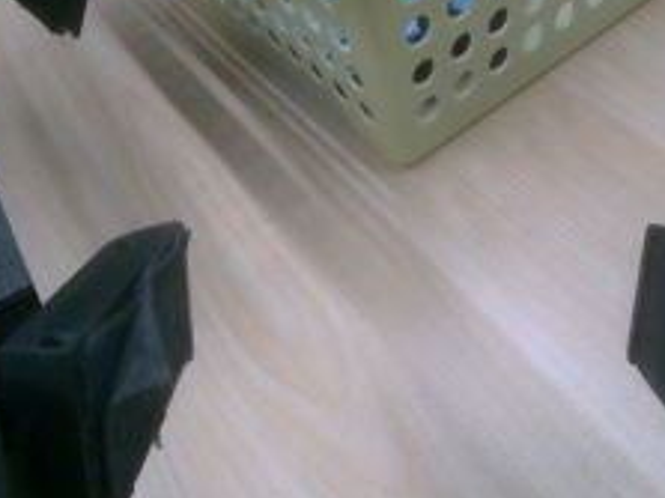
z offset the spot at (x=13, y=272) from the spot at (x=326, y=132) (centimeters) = 87.5
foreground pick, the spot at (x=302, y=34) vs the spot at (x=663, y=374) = spot at (x=663, y=374)
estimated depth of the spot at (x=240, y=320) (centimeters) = 20.5
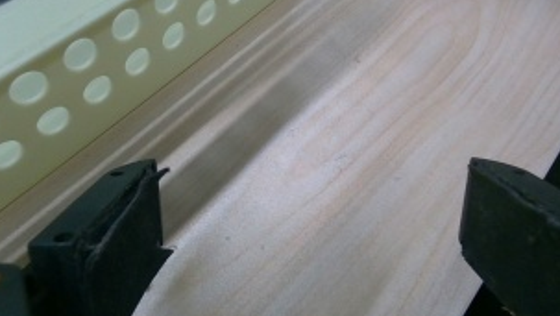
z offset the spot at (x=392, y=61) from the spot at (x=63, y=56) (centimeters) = 6.2
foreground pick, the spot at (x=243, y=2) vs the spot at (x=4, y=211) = spot at (x=4, y=211)
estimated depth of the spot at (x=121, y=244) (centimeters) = 7.3
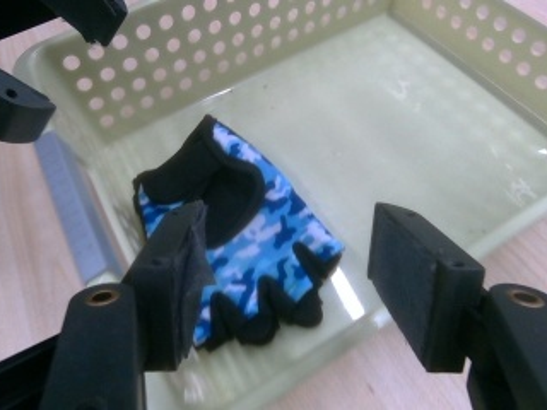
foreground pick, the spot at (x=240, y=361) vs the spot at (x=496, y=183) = spot at (x=240, y=361)
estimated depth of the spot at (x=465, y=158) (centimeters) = 24.7
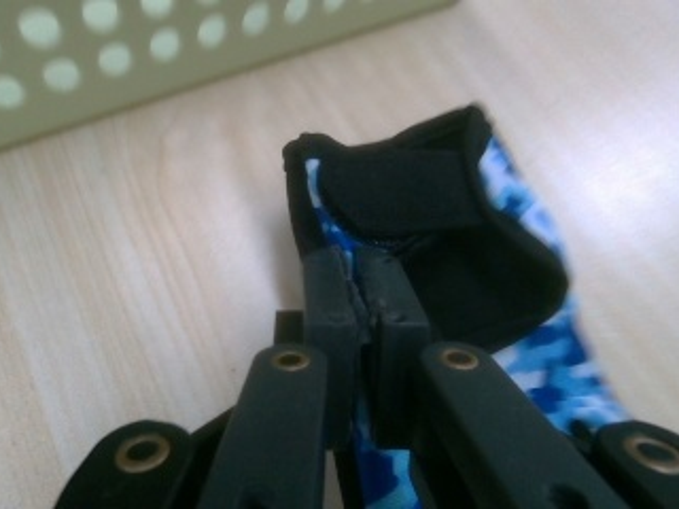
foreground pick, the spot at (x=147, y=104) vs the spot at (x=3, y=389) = spot at (x=3, y=389)
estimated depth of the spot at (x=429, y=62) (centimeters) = 18.4
